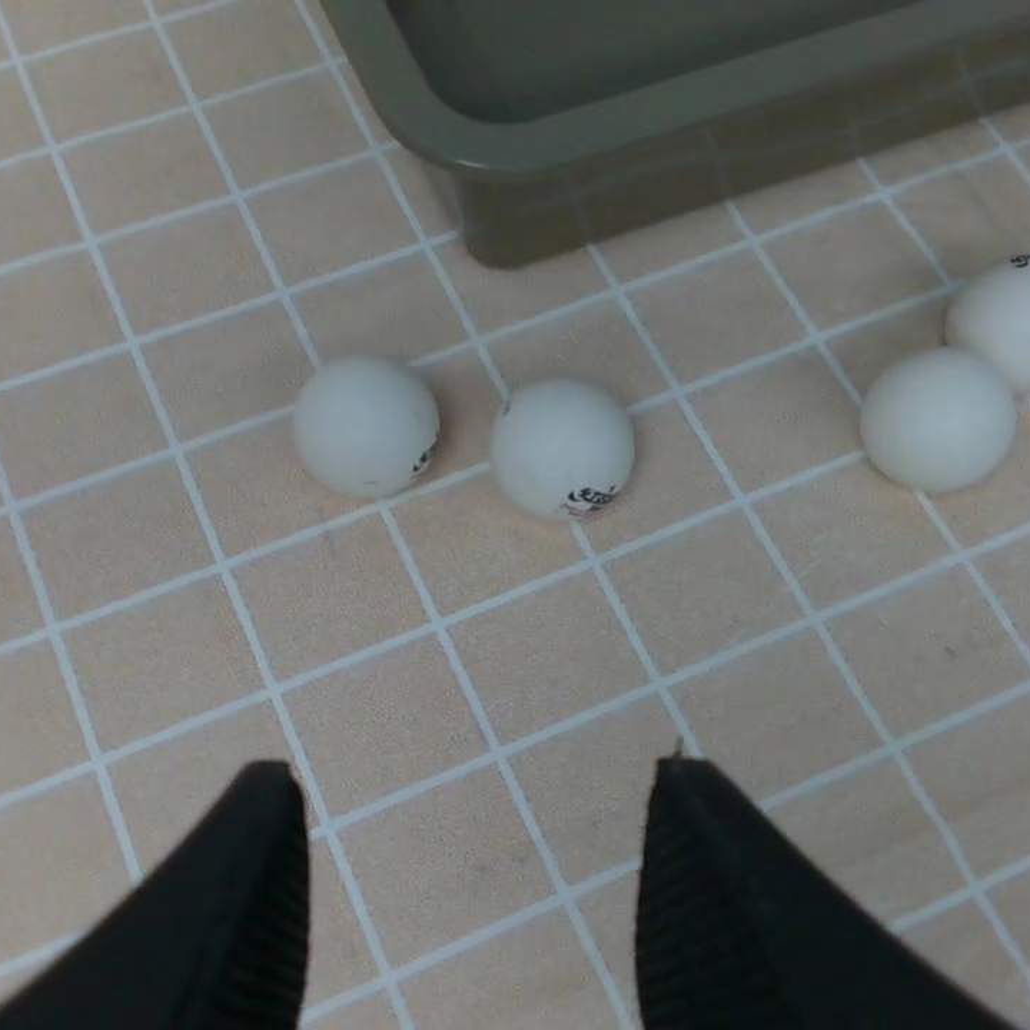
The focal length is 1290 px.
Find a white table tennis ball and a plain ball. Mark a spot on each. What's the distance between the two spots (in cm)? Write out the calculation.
White table tennis ball: at (561, 445), depth ≈ 33.7 cm
Plain ball: at (942, 398), depth ≈ 34.6 cm
Difference in the image plane ≈ 10.3 cm
Depth difference = 34.6 - 33.7 = 0.9 cm
Total distance = √(difference in the image plane² + depth difference²) = √(10.3² + 0.9²) = 10.3 cm
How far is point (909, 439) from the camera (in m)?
0.35
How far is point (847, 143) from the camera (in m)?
0.40
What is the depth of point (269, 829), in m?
0.10
